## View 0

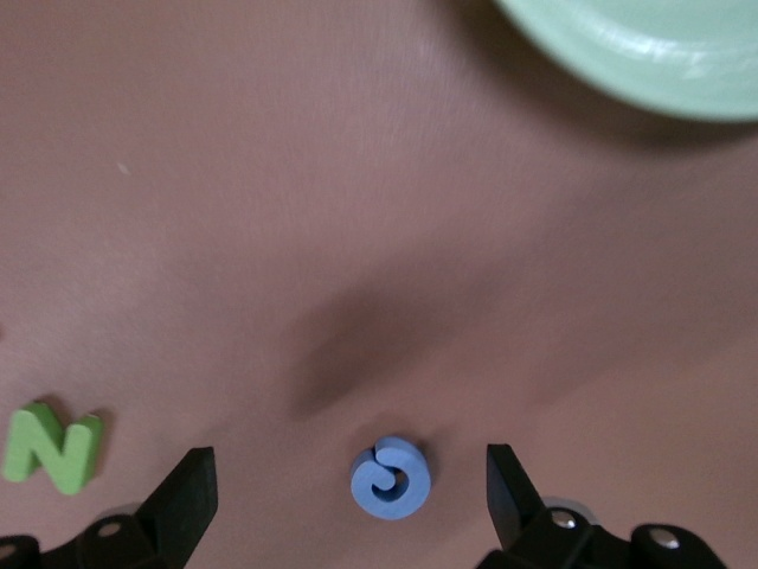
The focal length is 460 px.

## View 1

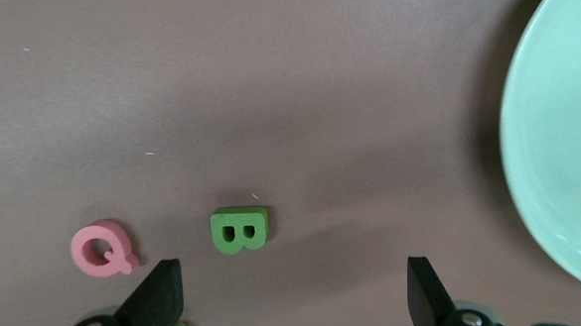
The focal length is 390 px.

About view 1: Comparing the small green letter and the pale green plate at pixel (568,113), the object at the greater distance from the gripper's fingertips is the pale green plate.
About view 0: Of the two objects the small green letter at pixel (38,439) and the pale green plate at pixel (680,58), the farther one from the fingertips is the pale green plate.
